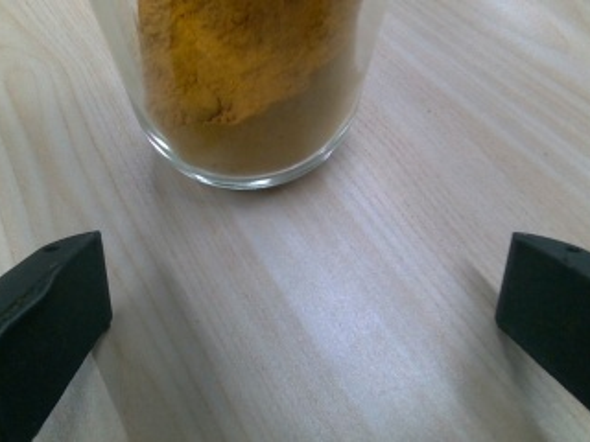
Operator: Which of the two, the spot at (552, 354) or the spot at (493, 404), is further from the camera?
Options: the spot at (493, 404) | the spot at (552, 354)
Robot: the spot at (493, 404)
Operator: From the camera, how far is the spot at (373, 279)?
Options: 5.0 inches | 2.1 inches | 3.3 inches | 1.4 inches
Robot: 5.0 inches
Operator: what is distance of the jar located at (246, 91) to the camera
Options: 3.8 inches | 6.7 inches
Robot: 3.8 inches
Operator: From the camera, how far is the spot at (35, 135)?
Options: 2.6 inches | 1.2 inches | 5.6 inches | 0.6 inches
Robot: 5.6 inches
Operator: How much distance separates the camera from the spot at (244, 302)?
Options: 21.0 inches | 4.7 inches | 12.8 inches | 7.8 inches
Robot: 4.7 inches
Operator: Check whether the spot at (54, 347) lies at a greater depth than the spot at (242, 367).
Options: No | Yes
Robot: No
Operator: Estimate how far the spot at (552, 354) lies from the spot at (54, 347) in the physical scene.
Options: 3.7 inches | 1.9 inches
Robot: 3.7 inches
